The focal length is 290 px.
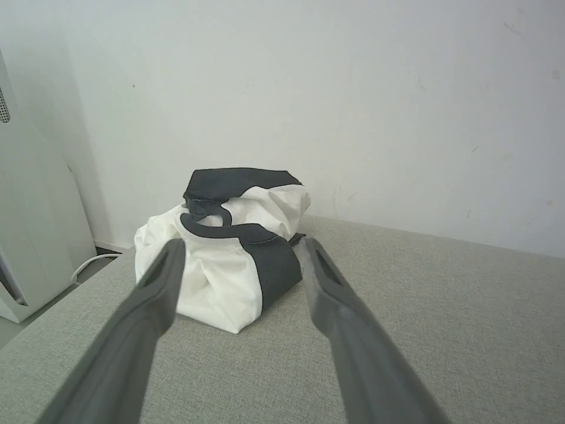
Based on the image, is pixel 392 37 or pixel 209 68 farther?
pixel 209 68

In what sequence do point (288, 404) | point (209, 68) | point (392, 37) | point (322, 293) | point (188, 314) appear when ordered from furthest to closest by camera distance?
point (209, 68) → point (392, 37) → point (188, 314) → point (288, 404) → point (322, 293)

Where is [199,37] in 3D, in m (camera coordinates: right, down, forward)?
(-0.181, -0.379, 0.601)

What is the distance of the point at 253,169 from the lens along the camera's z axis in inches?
14.71

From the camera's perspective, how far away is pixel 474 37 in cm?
49.0

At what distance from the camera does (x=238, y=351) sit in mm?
261

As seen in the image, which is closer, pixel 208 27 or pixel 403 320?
pixel 403 320

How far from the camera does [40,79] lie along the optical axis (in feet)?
2.481

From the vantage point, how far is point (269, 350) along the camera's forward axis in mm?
263

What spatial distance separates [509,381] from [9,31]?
126.2 centimetres

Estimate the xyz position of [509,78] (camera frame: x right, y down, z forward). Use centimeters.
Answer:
(37.8, -22.4, 50.3)

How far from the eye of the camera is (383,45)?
1.732 ft

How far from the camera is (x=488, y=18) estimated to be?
0.474 metres

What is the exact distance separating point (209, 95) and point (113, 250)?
709 mm

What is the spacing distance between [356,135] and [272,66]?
0.738 feet

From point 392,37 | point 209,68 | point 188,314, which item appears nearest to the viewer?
point 188,314

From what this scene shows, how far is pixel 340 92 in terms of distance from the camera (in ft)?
1.908

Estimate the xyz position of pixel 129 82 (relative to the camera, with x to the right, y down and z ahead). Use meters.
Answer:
(-0.388, -0.329, 0.689)

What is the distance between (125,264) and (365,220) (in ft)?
1.665

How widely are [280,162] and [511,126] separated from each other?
1.428 ft

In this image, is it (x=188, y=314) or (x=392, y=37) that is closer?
(x=188, y=314)

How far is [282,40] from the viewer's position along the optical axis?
0.565 meters

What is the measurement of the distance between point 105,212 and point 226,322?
86.6 centimetres
